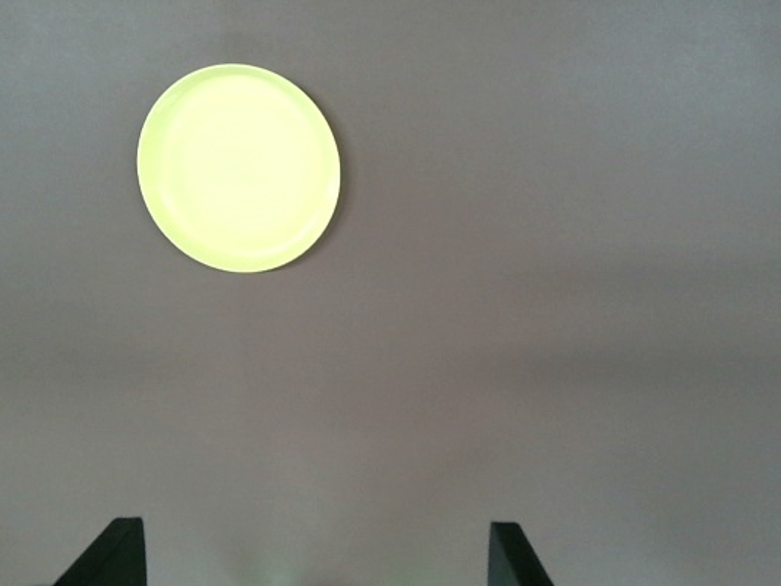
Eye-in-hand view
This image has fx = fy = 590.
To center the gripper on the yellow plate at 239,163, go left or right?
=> left
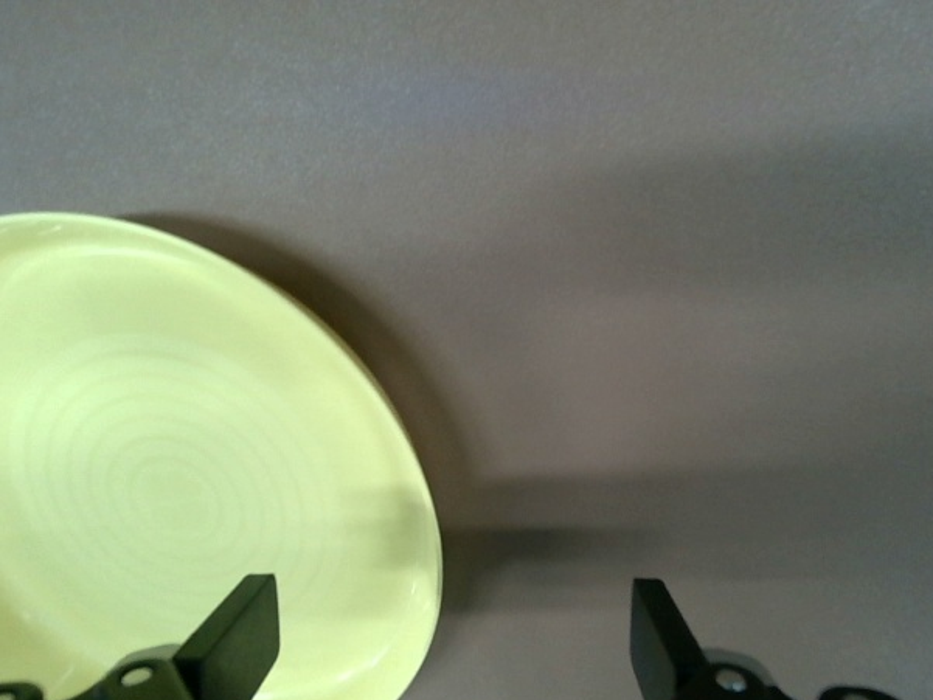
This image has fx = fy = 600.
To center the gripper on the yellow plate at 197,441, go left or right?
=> left
